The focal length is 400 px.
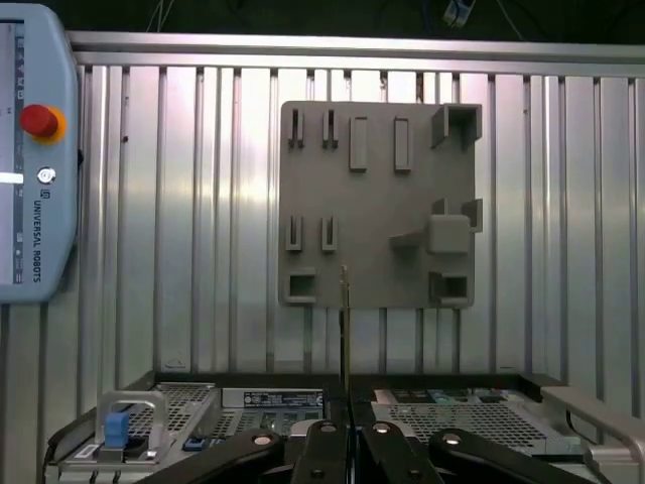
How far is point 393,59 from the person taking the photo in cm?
43.5

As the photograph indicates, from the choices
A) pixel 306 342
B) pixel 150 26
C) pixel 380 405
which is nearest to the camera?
pixel 380 405

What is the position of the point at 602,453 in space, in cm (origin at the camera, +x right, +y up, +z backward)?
(19.0, -13.8, -26.6)

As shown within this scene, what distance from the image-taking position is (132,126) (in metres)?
0.425

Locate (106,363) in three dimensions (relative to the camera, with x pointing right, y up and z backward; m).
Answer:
(-0.225, -0.121, -0.416)

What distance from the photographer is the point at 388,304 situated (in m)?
0.421

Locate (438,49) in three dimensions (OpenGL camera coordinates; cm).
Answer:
(13.0, 21.8, -43.6)

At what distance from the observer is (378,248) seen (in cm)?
42.1

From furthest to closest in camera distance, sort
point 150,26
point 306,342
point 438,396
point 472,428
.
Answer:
1. point 150,26
2. point 306,342
3. point 438,396
4. point 472,428

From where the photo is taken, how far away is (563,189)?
437 mm

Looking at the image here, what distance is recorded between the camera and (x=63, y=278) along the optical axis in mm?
416

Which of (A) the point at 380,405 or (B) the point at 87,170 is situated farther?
(B) the point at 87,170

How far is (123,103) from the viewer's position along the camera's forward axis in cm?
43.0

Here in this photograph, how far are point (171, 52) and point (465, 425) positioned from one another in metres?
0.467

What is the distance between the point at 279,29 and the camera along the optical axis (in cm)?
126.8

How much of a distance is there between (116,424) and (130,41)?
1.255ft

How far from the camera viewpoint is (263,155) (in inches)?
16.84

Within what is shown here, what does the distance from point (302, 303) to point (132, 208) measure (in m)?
0.207

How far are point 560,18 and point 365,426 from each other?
1631 mm

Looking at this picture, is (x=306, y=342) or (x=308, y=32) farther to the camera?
(x=308, y=32)

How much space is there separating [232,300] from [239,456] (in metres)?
0.332

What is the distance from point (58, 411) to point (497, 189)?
20.56 inches
